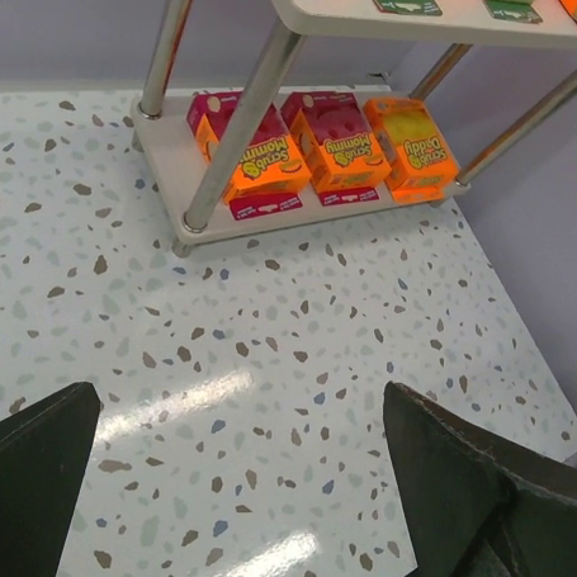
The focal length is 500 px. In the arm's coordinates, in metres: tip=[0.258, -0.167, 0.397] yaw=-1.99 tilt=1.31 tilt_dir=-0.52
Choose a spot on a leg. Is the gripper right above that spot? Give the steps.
Leg: at (280, 50)
Going straight down, the gripper lands at: (105, 498)
Gap right in the image ≈ 0.052 m
Gap up in the image ≈ 0.275 m
Image right, in the arm's axes = (cos(yaw), sin(yaw)) = (cos(-1.99), sin(-1.99)) = (-0.407, -0.913)
Image up, in the arm's axes = (-sin(yaw), cos(yaw)) = (0.913, -0.407)
Move = gap right × image right + gap up × image up = 0.052 × (-0.407, -0.913) + 0.275 × (0.913, -0.407) = (0.230, -0.159) m
New position = tip + move = (0.258, -0.167) + (0.230, -0.159) = (0.488, -0.326) m
Length of the move = √(0.230² + (-0.159)²) = 0.280 m
Lined up (within 0.02 m)? 0.280 ≥ 0.02, so no
